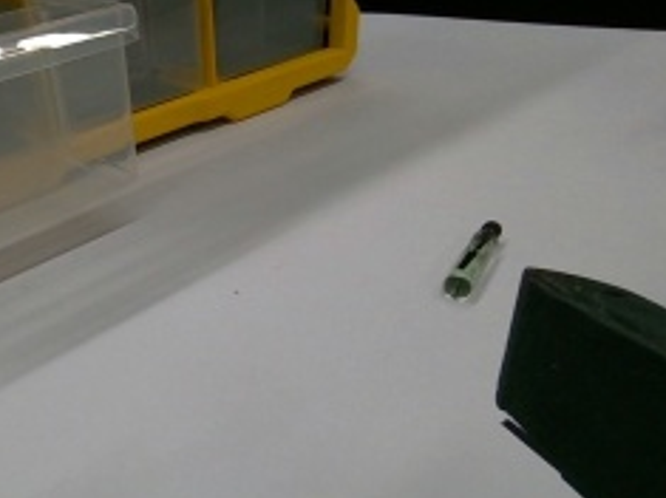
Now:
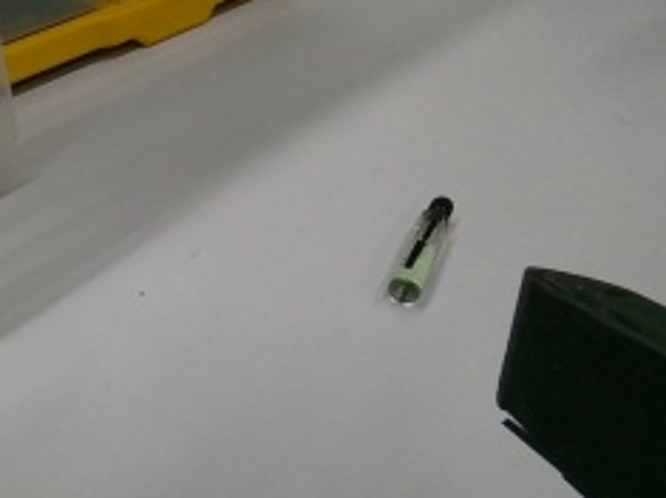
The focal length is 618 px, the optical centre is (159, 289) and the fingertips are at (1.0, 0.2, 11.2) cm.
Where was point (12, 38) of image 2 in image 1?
[135, 109]
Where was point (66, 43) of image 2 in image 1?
[169, 117]
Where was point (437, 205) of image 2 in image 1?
[487, 227]
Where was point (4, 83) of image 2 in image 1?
[131, 142]
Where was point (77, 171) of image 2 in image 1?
[181, 210]
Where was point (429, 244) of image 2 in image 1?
[480, 254]
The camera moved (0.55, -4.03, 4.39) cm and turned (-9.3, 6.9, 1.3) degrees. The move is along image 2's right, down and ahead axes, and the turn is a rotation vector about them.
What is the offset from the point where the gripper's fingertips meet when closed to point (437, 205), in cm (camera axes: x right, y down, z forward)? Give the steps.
Same point in image 1: (487, 227)
Lens distortion: small
Without the rotation = (487, 227) rotated by (9.3, -6.9, -1.3) degrees = (402, 123)
Parallax in y = 123 - 205 = -82 px
Pixels from centre = 123 - 289 = -166 px
Depth = (focal length * move down - pixels from centre * move ahead) / parallax = (618 * (-4.03) - (-166) * 4.39) / (-82) = (-2490.54 - (-728.74)) / (-82) = -1761.8 / (-82) = 21.5 cm
Right of the camera = (x - centre x) * depth / focal length = (437 - 159) * 21.5 / 618 = 9.7 cm
Down from the camera = (y - centre y) * depth / focal length = (205 - 289) * 21.5 / 618 = -2.9 cm
From the fingertips = (right, down, depth) - fingertips = (9.7, -2.9, 21.5) - (1.0, 0.2, 11.2) = (8.7, -3.1, 10.3) cm
Would closing now pinch that exact spot? no
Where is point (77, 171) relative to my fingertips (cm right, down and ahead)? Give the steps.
Same point in image 1: (181, 210)
Lens distortion: small
Without the rotation = (181, 210) rotated by (9.3, -6.9, -1.3) degrees = (103, 105)
Parallax in y = 105 - 171 = -66 px
Pixels from centre = 105 - 289 = -184 px
Depth = (focal length * move down - pixels from centre * move ahead) / parallax = (618 * (-4.03) - (-184) * 4.39) / (-66) = (-2490.54 - (-807.76)) / (-66) = -1682.78 / (-66) = 25.5 cm
Right of the camera = (x - centre x) * depth / focal length = (77 - 159) * 25.5 / 618 = -3.4 cm
Down from the camera = (y - centre y) * depth / focal length = (171 - 289) * 25.5 / 618 = -4.9 cm
From the fingertips = (right, down, depth) - fingertips = (-3.4, -4.9, 25.5) - (1.0, 0.2, 11.2) = (-4.4, -5.1, 14.3) cm
Would closing now pinch that exact spot? no
